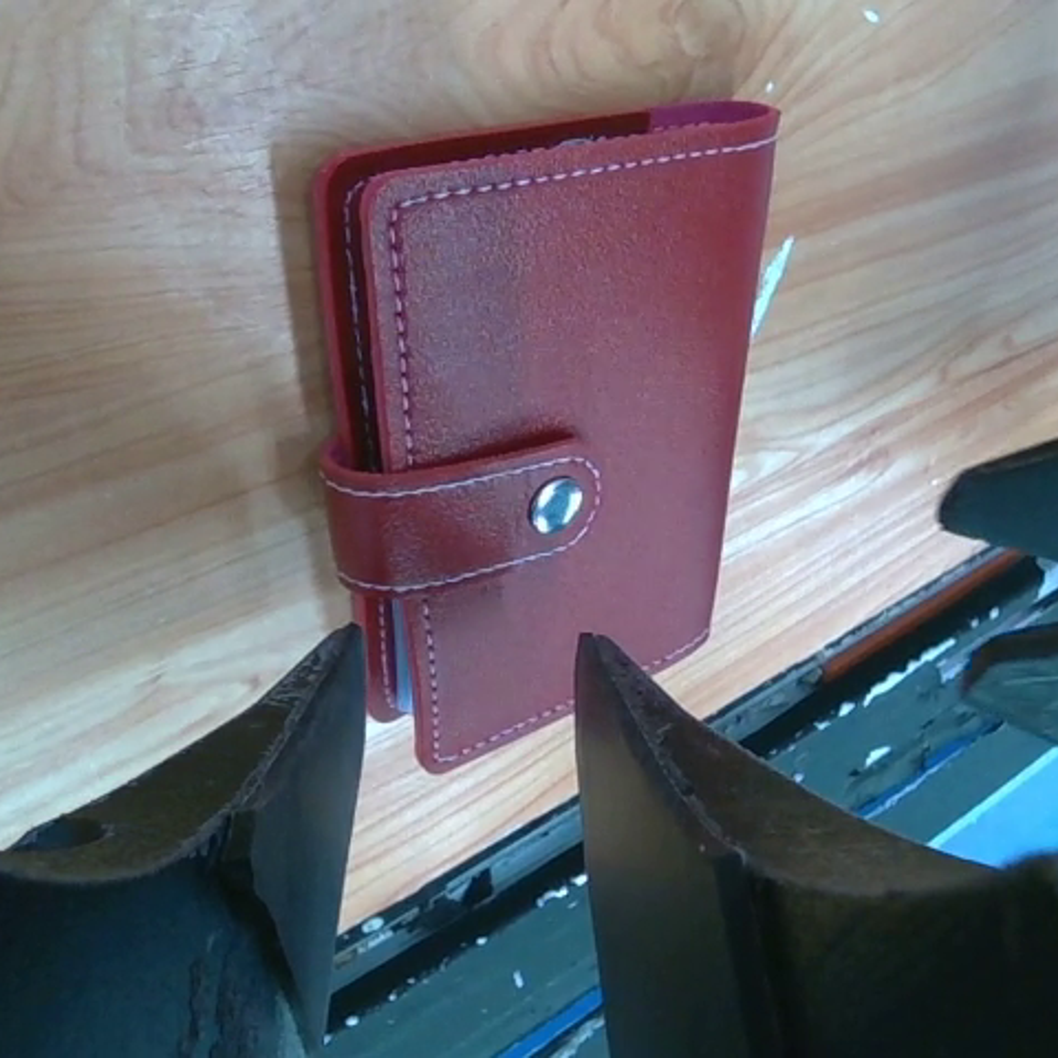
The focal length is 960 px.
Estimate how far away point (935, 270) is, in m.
0.21
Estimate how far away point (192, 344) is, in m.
0.13
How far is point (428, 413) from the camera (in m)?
0.14
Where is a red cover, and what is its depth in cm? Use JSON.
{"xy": [534, 247], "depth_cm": 13.2}
